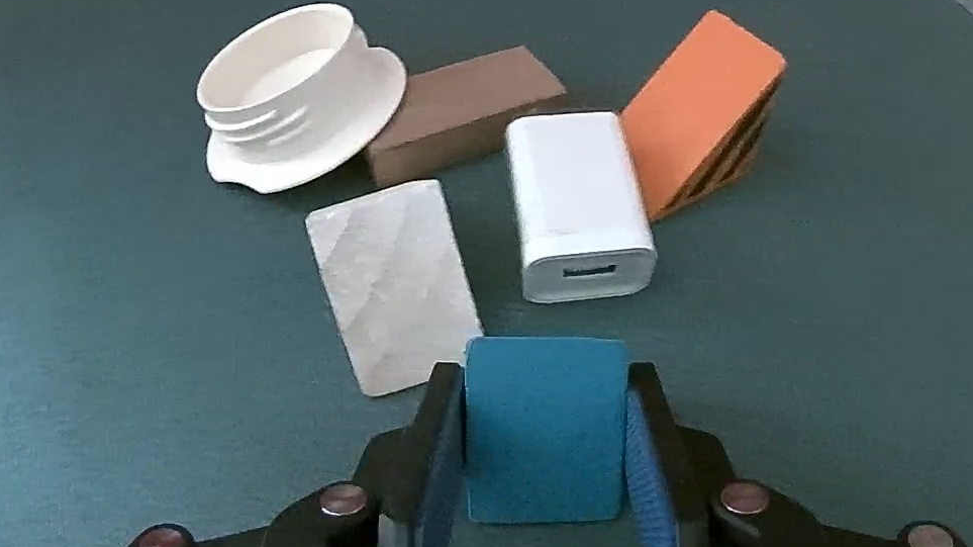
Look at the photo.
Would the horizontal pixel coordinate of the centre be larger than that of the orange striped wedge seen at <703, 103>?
no
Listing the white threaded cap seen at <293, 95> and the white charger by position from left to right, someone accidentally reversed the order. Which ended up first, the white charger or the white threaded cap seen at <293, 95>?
the white charger
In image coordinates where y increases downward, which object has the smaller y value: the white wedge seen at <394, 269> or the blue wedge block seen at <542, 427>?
the white wedge
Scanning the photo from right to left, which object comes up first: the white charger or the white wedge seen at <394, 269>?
the white charger
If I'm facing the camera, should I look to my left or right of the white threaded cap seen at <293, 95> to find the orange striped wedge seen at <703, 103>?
left
